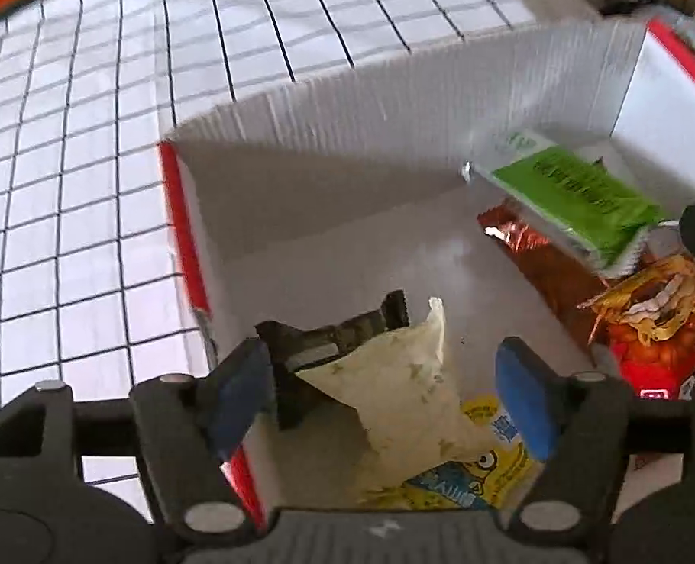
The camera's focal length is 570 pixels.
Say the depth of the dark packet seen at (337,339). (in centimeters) 27.3
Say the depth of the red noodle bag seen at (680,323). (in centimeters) 22.7
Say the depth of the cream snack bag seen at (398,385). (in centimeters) 23.1
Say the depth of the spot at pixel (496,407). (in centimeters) 27.4
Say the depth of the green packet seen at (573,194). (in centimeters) 27.0
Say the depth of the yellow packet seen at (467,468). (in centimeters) 25.7
